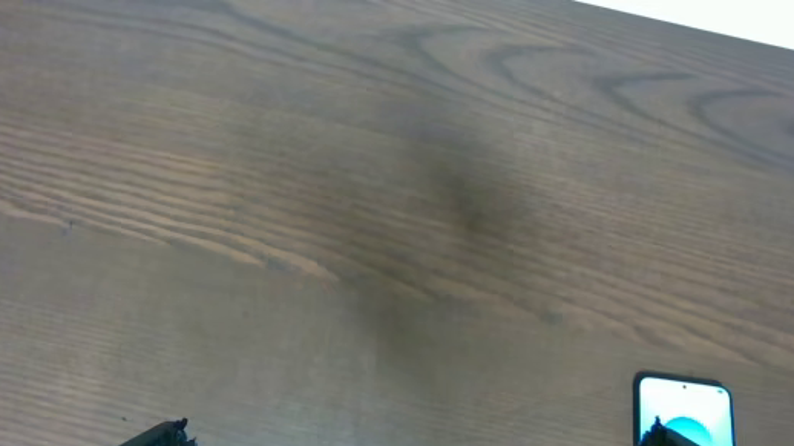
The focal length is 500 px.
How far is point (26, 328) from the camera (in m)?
0.36
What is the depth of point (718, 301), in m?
0.42
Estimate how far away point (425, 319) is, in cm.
38.8
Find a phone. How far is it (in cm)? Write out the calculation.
Location: (689, 400)
Endpoints: (634, 409), (733, 423)
Size in pixels = sqrt((733 - 634)^2 + (423 - 409)^2) = 100 px
Actual size: about 7.7 cm
Depth = focal length * actual size / size in pixels = 500 * 7.7 / 100 = 38.5 cm
